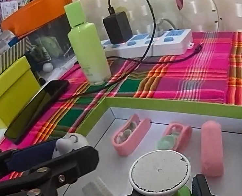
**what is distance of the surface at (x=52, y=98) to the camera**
0.37 meters

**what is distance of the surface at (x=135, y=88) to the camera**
0.30 meters

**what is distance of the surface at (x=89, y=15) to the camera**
0.56 meters

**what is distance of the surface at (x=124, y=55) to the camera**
0.41 meters

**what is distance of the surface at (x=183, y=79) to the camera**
0.28 meters

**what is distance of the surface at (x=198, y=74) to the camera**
0.28 meters

